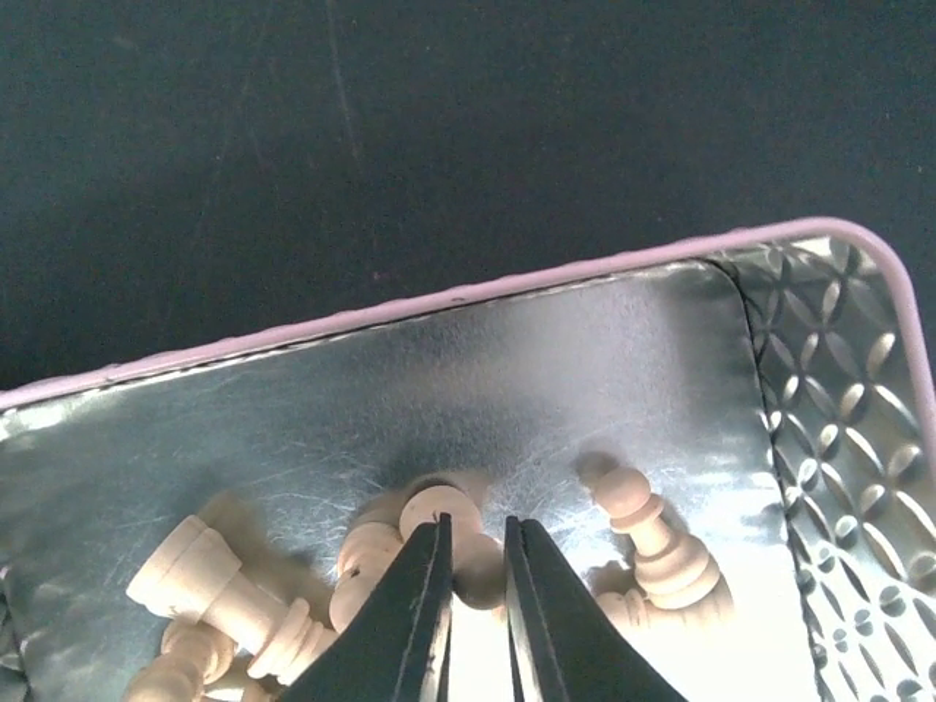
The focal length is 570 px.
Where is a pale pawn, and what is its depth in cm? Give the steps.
Location: (677, 571)
Opposite edges: (606, 474), (697, 600)
Size in pixels = √((697 − 606)² + (600 − 474)²) = 155 px
Actual size ≈ 3.0 cm
Depth = focal length × actual size / size in pixels = 570 × 3.0 / 155 = 11.0 cm
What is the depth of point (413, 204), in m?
0.12
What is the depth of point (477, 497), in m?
0.13
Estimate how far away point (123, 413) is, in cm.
12.3
